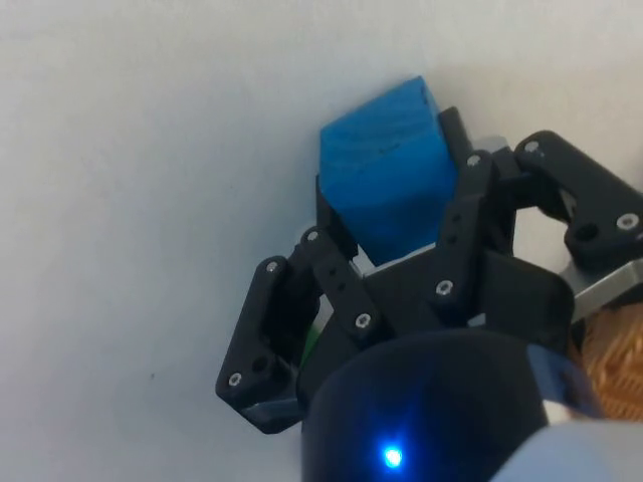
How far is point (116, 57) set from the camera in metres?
0.260

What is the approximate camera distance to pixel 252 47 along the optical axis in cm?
25.7

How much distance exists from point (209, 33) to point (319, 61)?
4.7cm

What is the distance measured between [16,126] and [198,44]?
0.095 m

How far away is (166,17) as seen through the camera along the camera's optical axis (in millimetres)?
249

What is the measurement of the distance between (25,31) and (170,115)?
0.214 ft

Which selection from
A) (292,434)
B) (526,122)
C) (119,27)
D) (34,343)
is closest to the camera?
(119,27)

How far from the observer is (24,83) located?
0.268 meters

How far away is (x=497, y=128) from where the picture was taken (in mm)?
279

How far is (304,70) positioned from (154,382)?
0.750 ft

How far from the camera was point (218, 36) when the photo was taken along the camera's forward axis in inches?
9.99

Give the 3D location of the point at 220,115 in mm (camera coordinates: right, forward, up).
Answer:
(-46, 276, 61)

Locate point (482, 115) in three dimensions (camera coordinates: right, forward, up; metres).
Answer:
(0.071, 0.275, 0.061)

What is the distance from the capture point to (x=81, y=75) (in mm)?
265

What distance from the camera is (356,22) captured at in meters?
0.250

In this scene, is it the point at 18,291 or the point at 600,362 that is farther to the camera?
the point at 18,291
